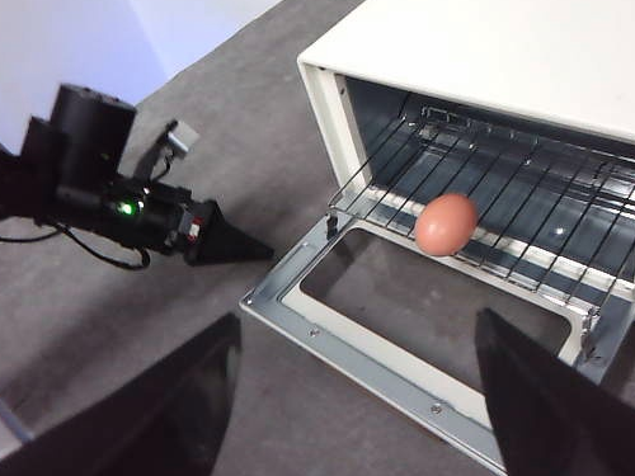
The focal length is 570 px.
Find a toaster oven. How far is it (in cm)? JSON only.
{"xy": [573, 93], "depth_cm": 36.8}
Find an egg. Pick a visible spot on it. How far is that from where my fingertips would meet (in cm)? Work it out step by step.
Where the fingertips would meet: at (361, 329), depth: about 12.3 cm
Egg: at (446, 222), depth: about 46.5 cm
Ahead = object depth - fingertip depth = 46.5 - 12.3 = 34.2 cm
Right of the fingertips: about 7.2 cm
Down from the fingertips: about -0.5 cm
Straight-line distance = sqrt(ahead^2 + right^2 + down^2) = sqrt(34.2^2 + 7.2^2 + (-0.5)^2) = 35.0 cm
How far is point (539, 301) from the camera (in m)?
0.491
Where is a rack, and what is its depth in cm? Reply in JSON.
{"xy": [559, 203], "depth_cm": 53.7}
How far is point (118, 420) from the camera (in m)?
0.079
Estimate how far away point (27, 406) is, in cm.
52.9
